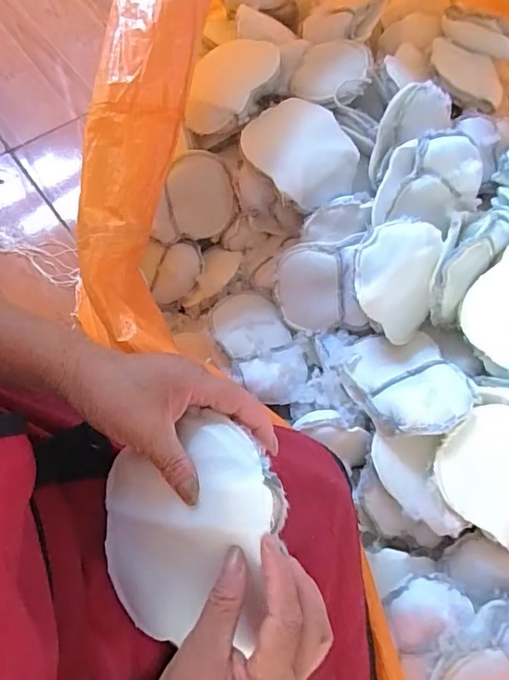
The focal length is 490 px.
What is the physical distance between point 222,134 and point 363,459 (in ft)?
1.767

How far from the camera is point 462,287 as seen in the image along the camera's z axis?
0.673 m

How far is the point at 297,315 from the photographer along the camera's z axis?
759 millimetres

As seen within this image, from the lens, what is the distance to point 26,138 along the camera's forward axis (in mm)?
998

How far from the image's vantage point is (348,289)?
0.710 meters

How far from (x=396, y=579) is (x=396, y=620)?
4.4 centimetres

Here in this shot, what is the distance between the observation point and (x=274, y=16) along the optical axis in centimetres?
88.8

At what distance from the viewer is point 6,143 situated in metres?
0.991

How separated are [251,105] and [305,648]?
698 millimetres

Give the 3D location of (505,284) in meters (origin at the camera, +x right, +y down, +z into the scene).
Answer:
(0.331, -0.075, 0.674)

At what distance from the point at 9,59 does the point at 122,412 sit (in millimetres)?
1124

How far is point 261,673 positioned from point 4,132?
3.590 feet

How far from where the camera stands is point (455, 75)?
0.892 metres

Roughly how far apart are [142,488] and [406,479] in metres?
0.404

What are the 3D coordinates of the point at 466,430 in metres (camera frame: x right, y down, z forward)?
(0.264, 0.111, 0.646)

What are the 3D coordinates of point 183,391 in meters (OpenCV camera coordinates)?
(-0.050, 0.035, 0.343)

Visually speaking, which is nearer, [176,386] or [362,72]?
[176,386]

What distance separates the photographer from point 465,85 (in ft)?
2.916

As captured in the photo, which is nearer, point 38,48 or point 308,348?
point 308,348

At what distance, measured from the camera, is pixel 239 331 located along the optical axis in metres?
0.749

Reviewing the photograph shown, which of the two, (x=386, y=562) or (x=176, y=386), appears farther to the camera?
(x=386, y=562)

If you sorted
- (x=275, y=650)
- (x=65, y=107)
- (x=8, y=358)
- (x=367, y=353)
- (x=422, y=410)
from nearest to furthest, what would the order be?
(x=275, y=650), (x=8, y=358), (x=422, y=410), (x=367, y=353), (x=65, y=107)

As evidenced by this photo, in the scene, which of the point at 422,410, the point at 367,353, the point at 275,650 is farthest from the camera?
the point at 367,353
